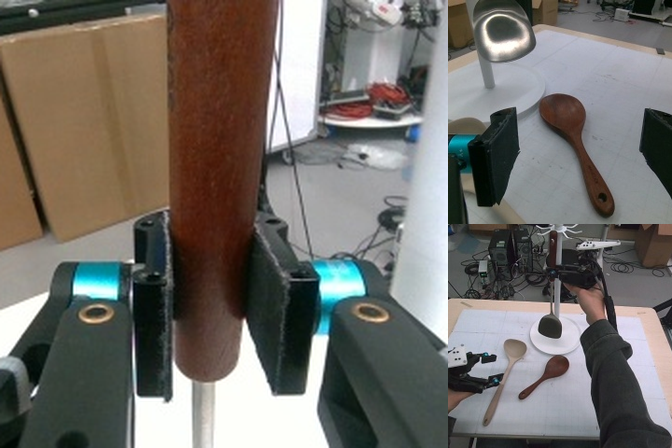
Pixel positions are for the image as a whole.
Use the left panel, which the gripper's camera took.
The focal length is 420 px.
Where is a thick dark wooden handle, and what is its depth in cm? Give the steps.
Position in the image: (220, 183)
Opposite edges: (169, 191), (256, 191)
Span in the image = 256 - 169 = 87 px
Physical span ≈ 1.8 cm
Distance from the camera = focal length × physical span / span in the image = 420 × 1.8 / 87 = 8.7 cm
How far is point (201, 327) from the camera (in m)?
0.106
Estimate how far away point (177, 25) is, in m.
0.075
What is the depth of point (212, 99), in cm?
7.8
